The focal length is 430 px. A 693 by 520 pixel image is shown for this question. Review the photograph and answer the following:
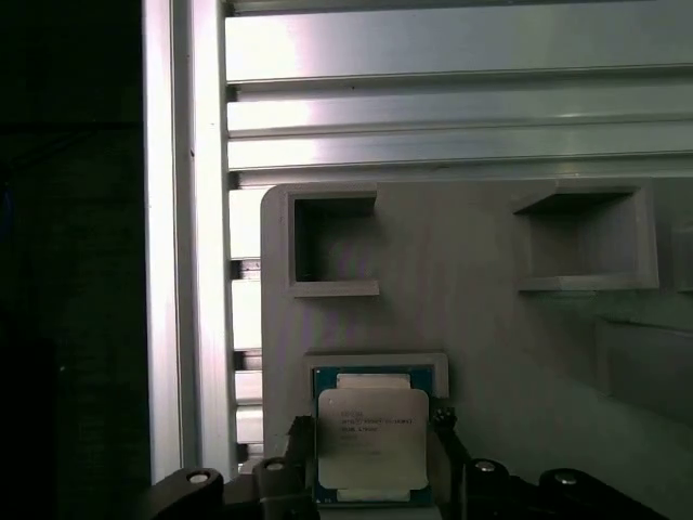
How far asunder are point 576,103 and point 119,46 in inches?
46.64

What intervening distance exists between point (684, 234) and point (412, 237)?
0.372 feet

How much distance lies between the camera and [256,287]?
0.620 feet

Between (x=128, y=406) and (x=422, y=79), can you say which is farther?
(x=128, y=406)

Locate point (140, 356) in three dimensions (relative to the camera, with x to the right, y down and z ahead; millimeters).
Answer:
(-490, 218, 1021)

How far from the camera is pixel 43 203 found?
1044mm

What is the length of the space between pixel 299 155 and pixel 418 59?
0.069m

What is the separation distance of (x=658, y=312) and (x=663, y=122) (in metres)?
0.085

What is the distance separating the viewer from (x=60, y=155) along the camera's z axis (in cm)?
104.7

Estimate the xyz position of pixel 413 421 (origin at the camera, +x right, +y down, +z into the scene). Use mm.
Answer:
(26, 59, 163)

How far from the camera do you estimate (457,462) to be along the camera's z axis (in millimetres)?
118

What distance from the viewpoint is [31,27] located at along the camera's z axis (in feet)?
3.489

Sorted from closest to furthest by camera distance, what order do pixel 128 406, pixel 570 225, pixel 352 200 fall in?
1. pixel 352 200
2. pixel 570 225
3. pixel 128 406

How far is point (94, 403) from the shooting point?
101.8cm

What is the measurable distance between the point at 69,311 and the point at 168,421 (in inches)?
40.63

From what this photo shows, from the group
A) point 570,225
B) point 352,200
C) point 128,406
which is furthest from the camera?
point 128,406

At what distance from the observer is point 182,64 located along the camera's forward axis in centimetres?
19.4

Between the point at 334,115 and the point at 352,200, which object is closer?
the point at 352,200

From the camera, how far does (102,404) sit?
1.017m

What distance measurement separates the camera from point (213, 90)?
0.193 metres

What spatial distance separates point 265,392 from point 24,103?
4.092 feet

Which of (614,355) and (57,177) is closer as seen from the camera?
(614,355)

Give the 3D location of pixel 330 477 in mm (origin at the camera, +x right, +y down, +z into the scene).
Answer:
(-5, 81, 163)
